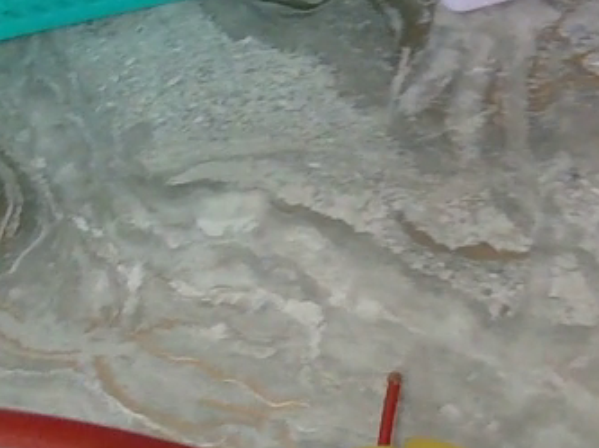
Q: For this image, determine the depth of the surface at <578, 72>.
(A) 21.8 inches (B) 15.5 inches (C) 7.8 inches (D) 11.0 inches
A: C
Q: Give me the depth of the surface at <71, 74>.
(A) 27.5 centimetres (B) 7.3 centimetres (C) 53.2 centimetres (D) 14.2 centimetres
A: A
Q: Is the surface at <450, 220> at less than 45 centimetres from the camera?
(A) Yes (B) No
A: A
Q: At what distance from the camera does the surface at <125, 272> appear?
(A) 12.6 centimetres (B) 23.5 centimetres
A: B
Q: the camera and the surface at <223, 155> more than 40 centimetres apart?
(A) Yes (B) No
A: B
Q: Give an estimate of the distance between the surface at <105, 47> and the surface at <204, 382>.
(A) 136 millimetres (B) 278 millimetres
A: A
